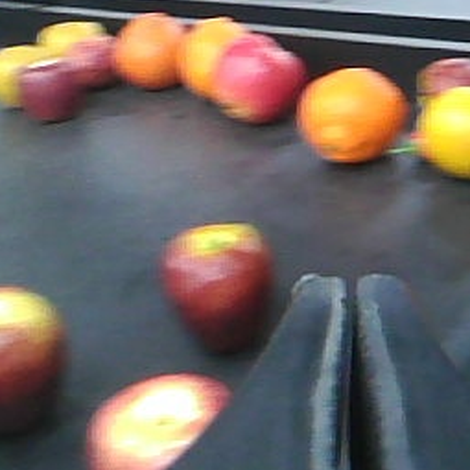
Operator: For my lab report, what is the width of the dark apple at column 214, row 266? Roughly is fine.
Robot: Close to 66 millimetres.
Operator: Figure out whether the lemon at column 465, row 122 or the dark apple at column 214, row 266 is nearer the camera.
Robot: The dark apple, by the look of it.
